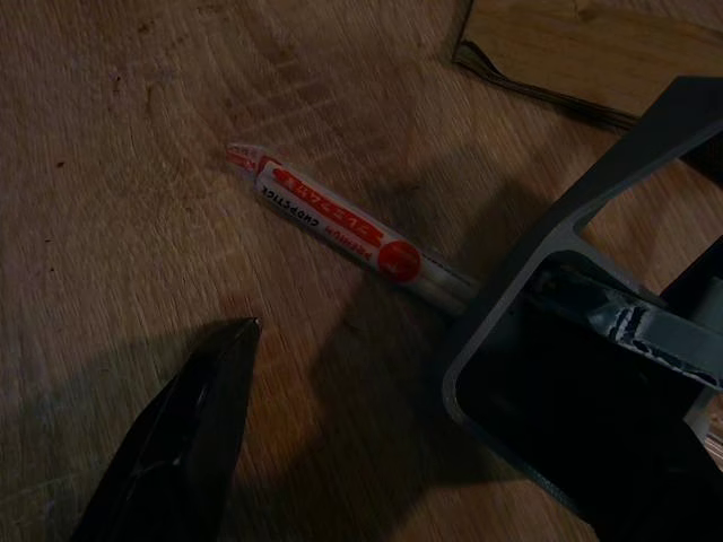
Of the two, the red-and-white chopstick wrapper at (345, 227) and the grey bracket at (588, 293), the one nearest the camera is the grey bracket.
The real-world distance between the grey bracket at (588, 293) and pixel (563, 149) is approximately seven centimetres.
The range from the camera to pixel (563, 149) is fourteen centimetres.
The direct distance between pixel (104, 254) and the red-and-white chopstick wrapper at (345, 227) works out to six centimetres.
